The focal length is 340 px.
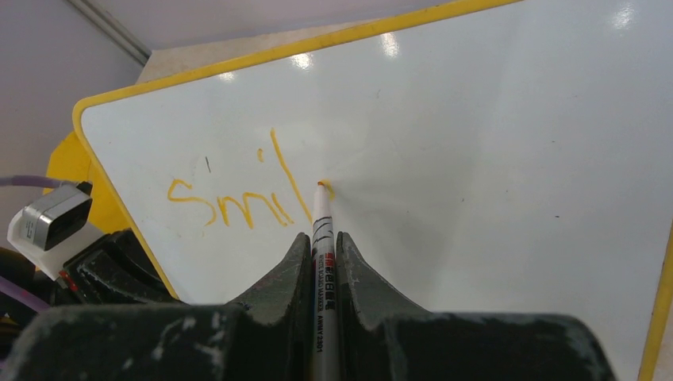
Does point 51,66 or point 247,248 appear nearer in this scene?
point 247,248

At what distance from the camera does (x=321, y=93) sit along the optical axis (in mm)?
174

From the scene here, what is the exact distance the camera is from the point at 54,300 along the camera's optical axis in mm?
290

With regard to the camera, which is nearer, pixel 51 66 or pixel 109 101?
pixel 109 101

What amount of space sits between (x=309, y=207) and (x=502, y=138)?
11.5 centimetres

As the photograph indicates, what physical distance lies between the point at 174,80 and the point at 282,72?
0.229 feet

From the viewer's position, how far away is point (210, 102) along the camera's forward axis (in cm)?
19.8

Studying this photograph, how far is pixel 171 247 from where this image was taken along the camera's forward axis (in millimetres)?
276

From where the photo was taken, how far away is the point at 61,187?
283 mm

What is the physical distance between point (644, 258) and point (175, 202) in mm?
280

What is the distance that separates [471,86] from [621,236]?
0.10m

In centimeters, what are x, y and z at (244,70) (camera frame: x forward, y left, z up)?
(18.1, 4.9, 6.5)

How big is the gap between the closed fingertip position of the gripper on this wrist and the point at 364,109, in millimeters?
69

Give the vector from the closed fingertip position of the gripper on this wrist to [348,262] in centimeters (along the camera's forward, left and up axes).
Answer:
(-4.5, -0.7, -0.1)

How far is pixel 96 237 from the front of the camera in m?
0.32

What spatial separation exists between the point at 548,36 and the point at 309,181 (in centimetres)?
13.3

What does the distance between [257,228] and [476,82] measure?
16.2cm

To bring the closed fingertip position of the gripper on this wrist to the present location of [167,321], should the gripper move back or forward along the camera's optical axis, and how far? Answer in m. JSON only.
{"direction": "back", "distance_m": 0.116}

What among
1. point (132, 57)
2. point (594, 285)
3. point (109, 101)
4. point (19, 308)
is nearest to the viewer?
point (594, 285)

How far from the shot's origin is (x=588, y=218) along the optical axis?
6.40 inches

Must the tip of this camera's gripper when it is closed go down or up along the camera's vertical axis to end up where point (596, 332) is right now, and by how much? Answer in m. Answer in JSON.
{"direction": "down", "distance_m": 0.059}

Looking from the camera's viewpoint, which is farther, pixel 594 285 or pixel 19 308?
pixel 19 308

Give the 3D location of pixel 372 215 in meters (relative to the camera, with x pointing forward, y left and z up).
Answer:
(0.201, -0.021, -0.013)

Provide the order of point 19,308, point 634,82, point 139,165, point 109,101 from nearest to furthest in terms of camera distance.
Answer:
point 634,82, point 109,101, point 139,165, point 19,308

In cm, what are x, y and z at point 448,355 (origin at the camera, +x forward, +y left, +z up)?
(3.2, -1.0, -1.5)

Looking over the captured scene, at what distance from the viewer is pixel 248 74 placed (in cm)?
18.2

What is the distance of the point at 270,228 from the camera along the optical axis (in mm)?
232
